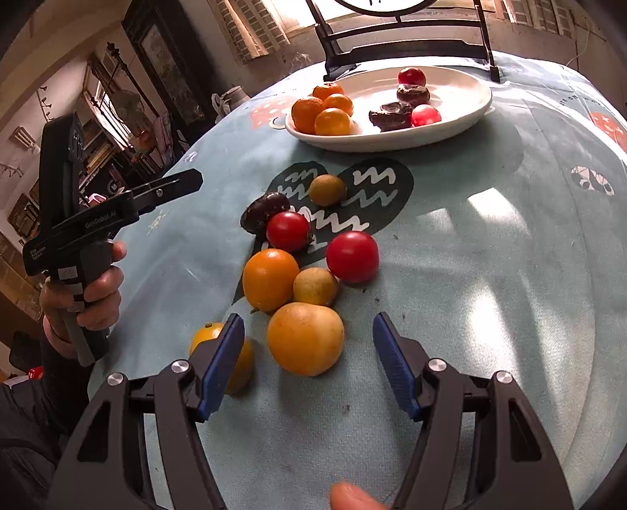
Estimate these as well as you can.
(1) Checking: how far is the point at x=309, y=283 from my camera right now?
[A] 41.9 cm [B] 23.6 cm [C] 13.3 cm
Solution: [C]
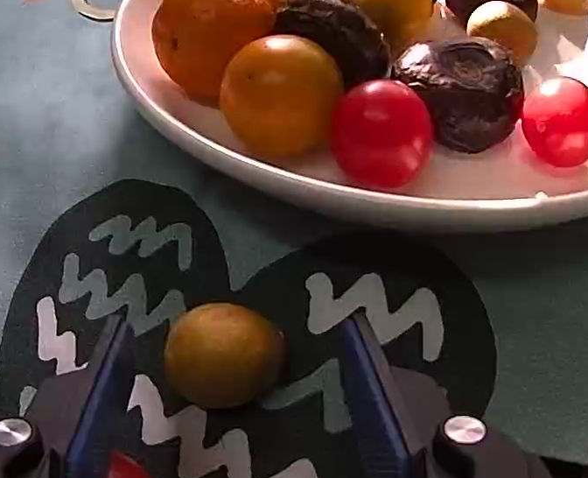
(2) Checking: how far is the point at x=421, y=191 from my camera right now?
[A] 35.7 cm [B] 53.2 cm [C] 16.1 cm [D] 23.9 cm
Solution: [C]
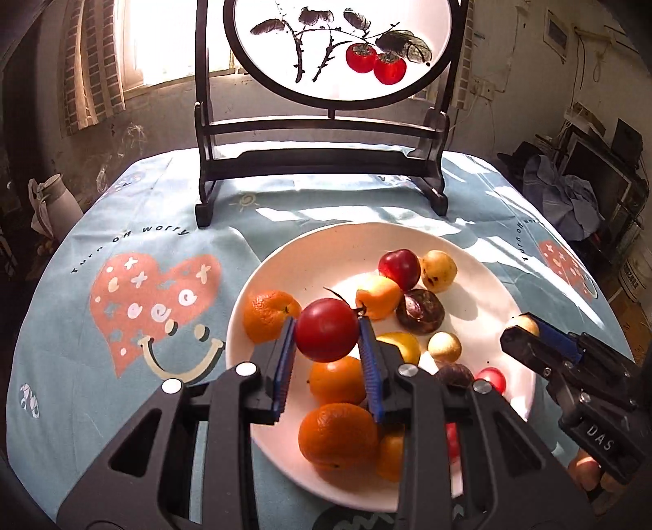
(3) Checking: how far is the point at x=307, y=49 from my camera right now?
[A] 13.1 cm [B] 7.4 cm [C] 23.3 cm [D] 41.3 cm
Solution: [C]
